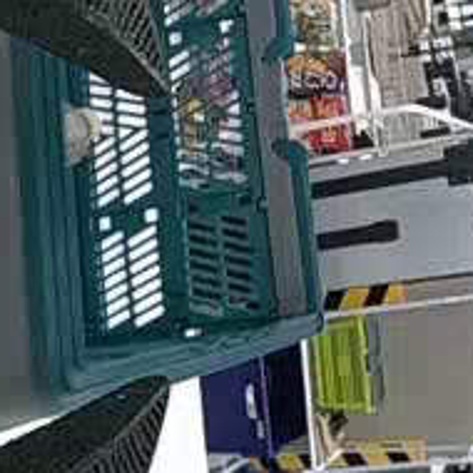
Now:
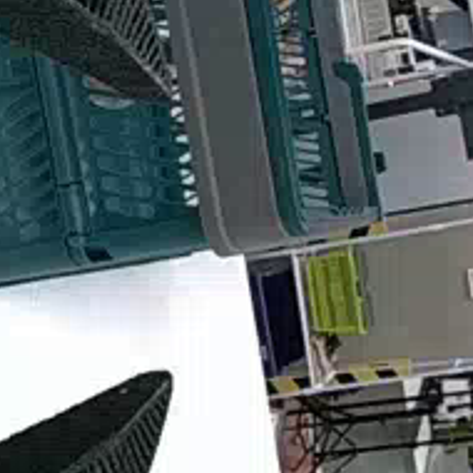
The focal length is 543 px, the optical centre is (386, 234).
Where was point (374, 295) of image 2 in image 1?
[386, 370]
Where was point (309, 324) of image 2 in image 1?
[314, 399]
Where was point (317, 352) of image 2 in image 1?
[320, 429]
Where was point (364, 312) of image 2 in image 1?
[373, 388]
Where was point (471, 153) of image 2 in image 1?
out of view
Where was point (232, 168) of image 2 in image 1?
out of view
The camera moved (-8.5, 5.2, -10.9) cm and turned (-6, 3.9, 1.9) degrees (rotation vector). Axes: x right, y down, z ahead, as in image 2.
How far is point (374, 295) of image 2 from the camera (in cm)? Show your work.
Same point in image 1: (386, 370)
Lens distortion: small
Without the rotation = (386, 370) rotated by (6, -3.9, -1.9) degrees = (353, 312)
Shift in x = 353 − 374 = -21 px
Pixels from centre = 353 − 386 = -33 px
Depth = (focal length × move right − pixels from centre × move ahead) / shift = (543 × (-8.5) − (-33) × (-10.9)) / (-21) = (-4615.5 − 359.7) / (-21) = -4975.2 / (-21) = 236.9 cm
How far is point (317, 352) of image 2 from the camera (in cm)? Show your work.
Same point in image 1: (320, 429)
Lens distortion: small
Without the rotation = (320, 429) rotated by (6, -3.9, -1.9) degrees = (290, 371)
Shift in x = 290 − 317 = -27 px
Pixels from centre = 290 − 386 = -96 px
Depth = (focal length × move right − pixels from centre × move ahead) / shift = (543 × (-8.5) − (-96) × (-10.9)) / (-27) = (-4615.5 − 1046.4) / (-27) = -5661.9 / (-27) = 209.7 cm
